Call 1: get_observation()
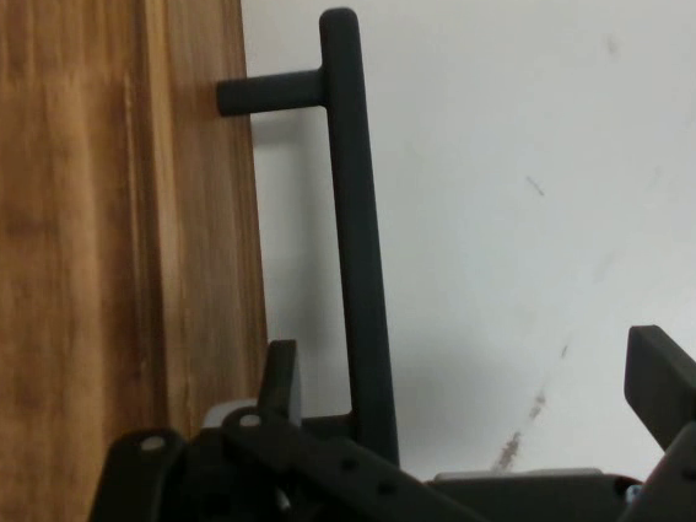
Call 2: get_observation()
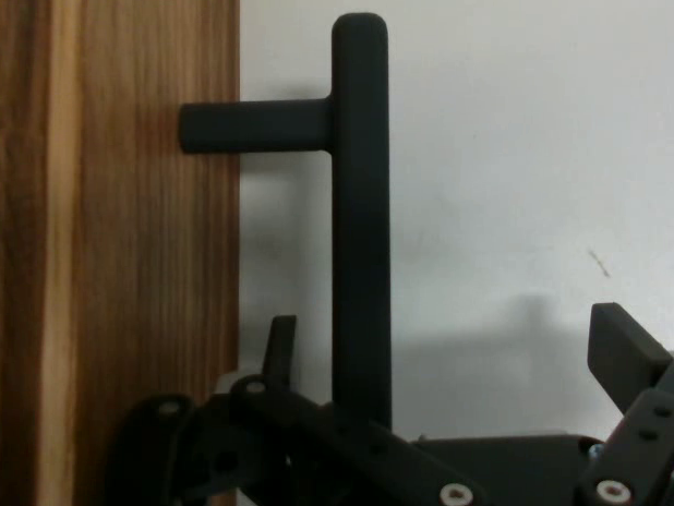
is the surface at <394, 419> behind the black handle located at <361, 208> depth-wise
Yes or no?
Yes.

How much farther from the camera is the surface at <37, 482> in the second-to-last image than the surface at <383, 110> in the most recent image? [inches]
1.0 in.

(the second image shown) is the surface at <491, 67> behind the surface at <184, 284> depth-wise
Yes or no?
Yes.

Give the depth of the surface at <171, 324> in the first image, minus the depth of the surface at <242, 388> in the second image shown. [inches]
3.0 in.

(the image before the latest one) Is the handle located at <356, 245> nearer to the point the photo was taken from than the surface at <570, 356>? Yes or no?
Yes.

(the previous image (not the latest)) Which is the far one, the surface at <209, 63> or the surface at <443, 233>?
The surface at <443, 233>.

